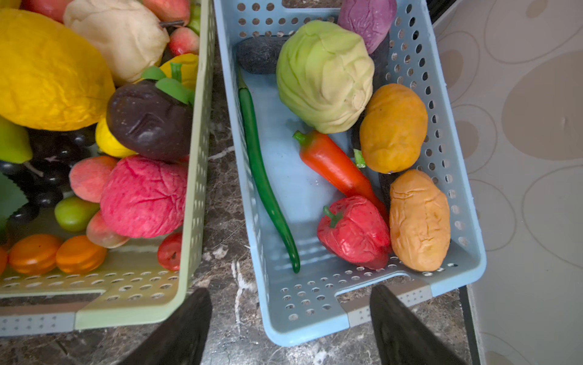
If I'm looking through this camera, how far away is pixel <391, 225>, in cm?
It's roughly 20.5 cm from the lens.
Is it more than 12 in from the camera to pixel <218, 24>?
No.
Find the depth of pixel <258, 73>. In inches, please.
About 9.6 in from the camera.
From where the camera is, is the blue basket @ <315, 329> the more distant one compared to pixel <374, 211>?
No.
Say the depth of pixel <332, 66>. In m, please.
Roughly 0.169 m.
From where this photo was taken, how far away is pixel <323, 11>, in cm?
Close to 22.6 cm.
